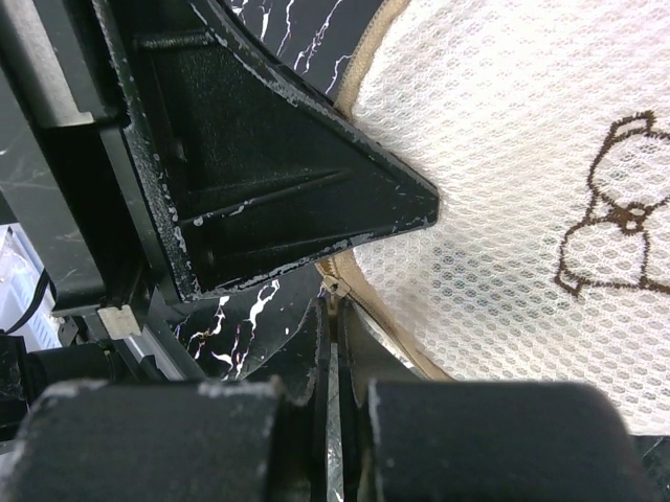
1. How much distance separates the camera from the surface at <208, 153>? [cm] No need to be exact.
10 cm from the camera.
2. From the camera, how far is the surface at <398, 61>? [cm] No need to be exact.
The depth is 12 cm.
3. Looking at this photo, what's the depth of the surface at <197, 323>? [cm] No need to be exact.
Approximately 33 cm.
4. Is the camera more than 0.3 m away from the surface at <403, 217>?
no
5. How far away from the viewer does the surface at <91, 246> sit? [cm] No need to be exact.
About 9 cm from the camera.
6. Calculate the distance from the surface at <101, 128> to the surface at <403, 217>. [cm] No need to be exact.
Around 8 cm.
